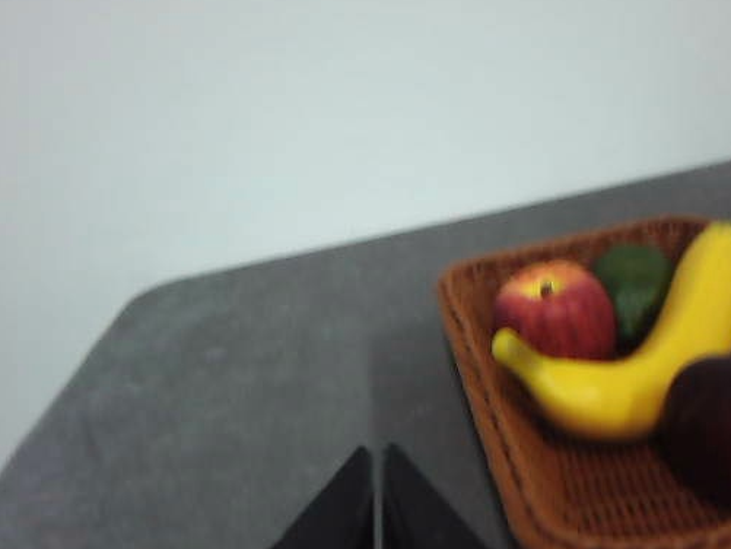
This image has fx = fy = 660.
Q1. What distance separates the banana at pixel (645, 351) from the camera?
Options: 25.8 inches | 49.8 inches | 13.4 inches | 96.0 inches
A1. 13.4 inches

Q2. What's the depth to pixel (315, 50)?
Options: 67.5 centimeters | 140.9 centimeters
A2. 67.5 centimeters

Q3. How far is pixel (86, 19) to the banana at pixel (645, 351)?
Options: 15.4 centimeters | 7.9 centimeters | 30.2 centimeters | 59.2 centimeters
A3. 59.2 centimeters

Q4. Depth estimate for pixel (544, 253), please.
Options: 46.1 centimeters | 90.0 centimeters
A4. 46.1 centimeters

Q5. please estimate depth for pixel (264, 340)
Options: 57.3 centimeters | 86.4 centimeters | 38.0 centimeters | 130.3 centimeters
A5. 57.3 centimeters

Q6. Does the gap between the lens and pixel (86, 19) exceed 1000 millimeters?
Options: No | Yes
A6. No

